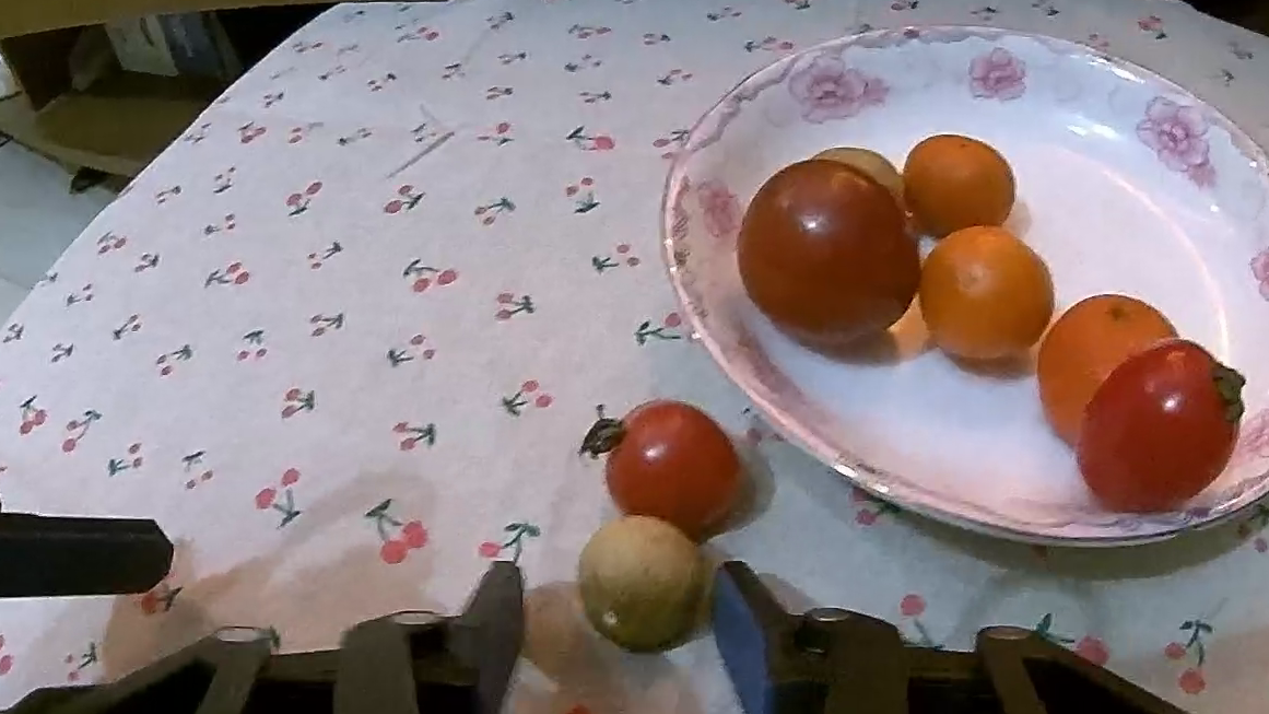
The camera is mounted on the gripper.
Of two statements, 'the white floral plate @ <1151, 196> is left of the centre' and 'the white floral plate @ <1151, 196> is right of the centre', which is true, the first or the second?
The second

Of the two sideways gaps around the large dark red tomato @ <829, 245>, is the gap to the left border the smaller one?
No

